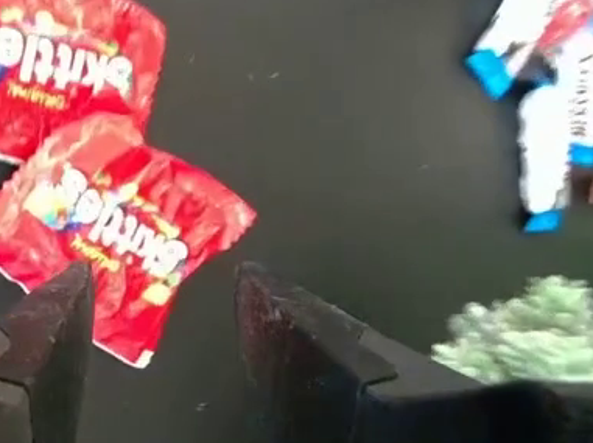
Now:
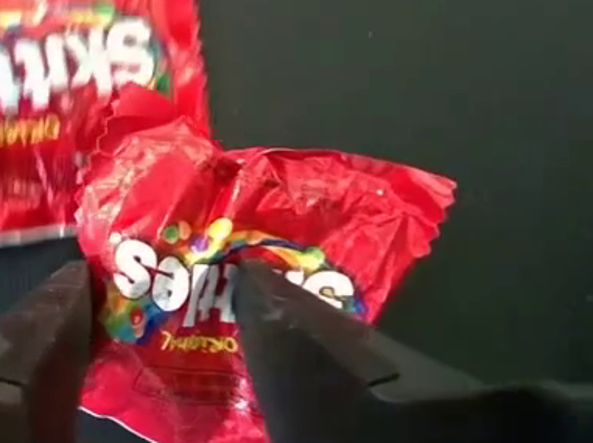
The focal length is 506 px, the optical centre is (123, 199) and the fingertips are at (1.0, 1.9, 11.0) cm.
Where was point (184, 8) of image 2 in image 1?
[153, 64]
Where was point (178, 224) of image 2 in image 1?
[106, 174]
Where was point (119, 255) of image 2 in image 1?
[65, 175]
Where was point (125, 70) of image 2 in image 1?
[111, 86]
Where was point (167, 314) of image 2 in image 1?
[81, 224]
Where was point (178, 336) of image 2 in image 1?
[84, 242]
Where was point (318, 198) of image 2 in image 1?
[186, 196]
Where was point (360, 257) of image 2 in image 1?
[196, 238]
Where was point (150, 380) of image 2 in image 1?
[56, 260]
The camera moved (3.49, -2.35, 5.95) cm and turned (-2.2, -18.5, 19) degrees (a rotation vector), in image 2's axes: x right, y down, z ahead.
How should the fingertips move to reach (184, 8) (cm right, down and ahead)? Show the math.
Same point in image 1: (153, 64)
Lens distortion: small
Without the rotation = (153, 64) rotated by (2.2, 18.5, -19) degrees = (270, 4)
Disparity in x = 270 − 184 = 86 px
Pixels from centre = 270 − 123 = 147 px
Depth = (focal length × move right − pixels from centre × move ahead) ÷ disparity = (506 × 3.49 − 147 × 5.95) ÷ 86 = (1765.94 − 874.65) ÷ 86 = 891.29 ÷ 86 = 10.4 cm
Right of the camera = (x − centre x) × depth ÷ focal length = (184 − 123) × 10.4 ÷ 506 = 1.3 cm
Down from the camera = (y − centre y) × depth ÷ focal length = (8 − 199) × 10.4 ÷ 506 = -3.9 cm
Offset = (right, down, depth) − fingertips = (1.3, -3.9, 10.4) − (1.0, 1.9, 11.0) = (0.3, -5.8, -0.6) cm
Between the fingers? no
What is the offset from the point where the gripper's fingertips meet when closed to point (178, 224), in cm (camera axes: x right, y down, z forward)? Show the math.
Same point in image 1: (106, 174)
Lens distortion: small
Without the rotation = (106, 174) rotated by (2.2, 18.5, -19) degrees = (260, 133)
Disparity in y = 133 − 224 = -91 px
Pixels from centre = 133 − 199 = -66 px
Depth = (focal length × move down − pixels from centre × move ahead) ÷ disparity = (506 × (-2.35) − (-66) × 5.95) ÷ (-91) = (-1189.1 − (-392.7)) ÷ (-91) = -796.4 ÷ (-91) = 8.8 cm
Right of the camera = (x − centre x) × depth ÷ focal length = (178 − 123) × 8.8 ÷ 506 = 1.0 cm
Down from the camera = (y − centre y) × depth ÷ focal length = (224 − 199) × 8.8 ÷ 506 = 0.4 cm
Offset = (right, down, depth) − fingertips = (1.0, 0.4, 8.8) − (1.0, 1.9, 11.0) = (0.0, -1.5, -2.2) cm
Between the fingers? no
